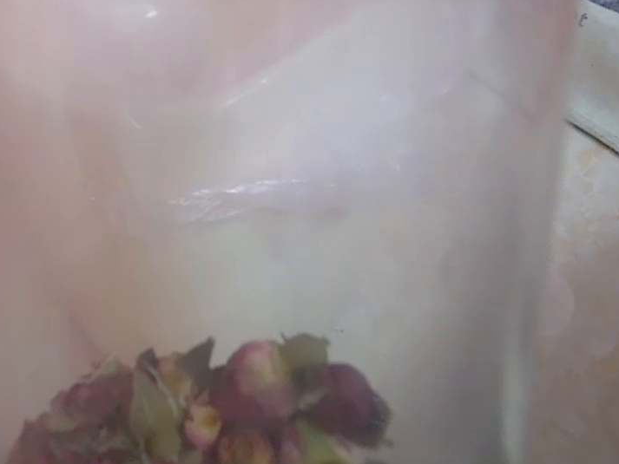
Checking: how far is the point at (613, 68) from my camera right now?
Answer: Roughly 21.1 inches.
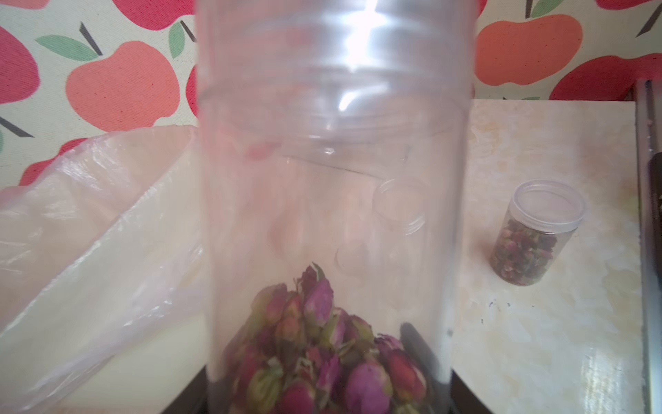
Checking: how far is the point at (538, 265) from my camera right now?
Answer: Roughly 10.0 inches.
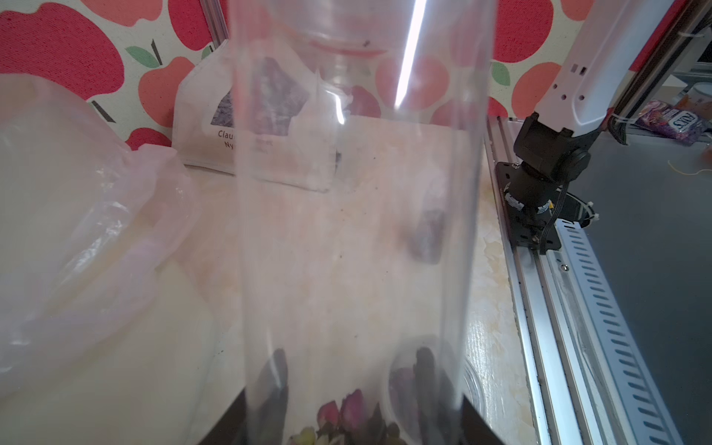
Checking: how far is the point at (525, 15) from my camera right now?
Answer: Roughly 20.2 inches.
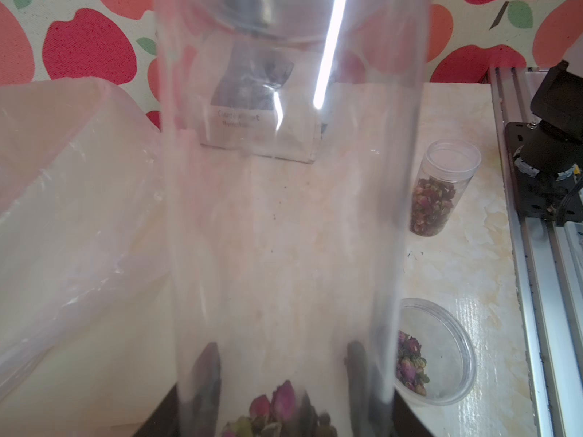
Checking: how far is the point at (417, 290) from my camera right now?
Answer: Roughly 12.6 inches.
